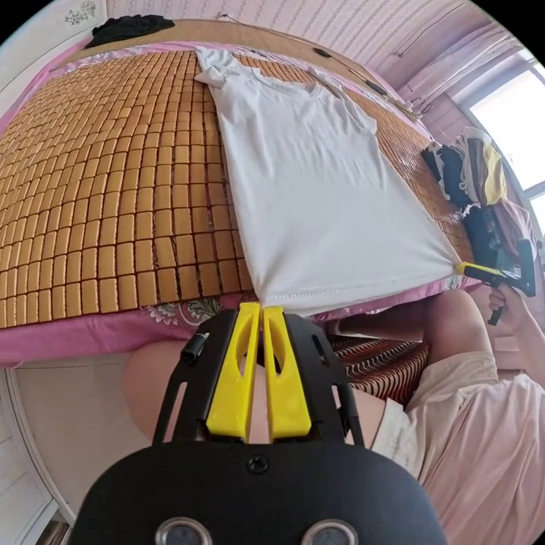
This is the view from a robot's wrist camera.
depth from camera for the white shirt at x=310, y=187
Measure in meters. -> From where the picture was taken, the white shirt at x=310, y=187 is about 0.42 meters away.
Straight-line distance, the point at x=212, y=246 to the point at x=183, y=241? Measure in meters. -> Measured in 3D, the distance from the point at x=212, y=246 to the point at x=183, y=241 is 0.05 meters.
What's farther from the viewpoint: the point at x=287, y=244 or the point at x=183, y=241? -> Between the point at x=287, y=244 and the point at x=183, y=241, the more distant from the lens is the point at x=287, y=244.
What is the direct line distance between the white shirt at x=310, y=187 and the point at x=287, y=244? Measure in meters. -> Going straight from the white shirt at x=310, y=187 to the point at x=287, y=244 covers 0.16 meters.
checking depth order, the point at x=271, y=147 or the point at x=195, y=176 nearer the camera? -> Between the point at x=271, y=147 and the point at x=195, y=176, the one that comes first in depth is the point at x=195, y=176.
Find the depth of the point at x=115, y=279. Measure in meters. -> Along the camera's viewing axis, the point at x=115, y=279 is 0.25 meters out.
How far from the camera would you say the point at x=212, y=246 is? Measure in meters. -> The point at x=212, y=246 lies at roughly 0.31 meters from the camera.
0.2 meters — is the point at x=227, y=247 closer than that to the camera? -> No.
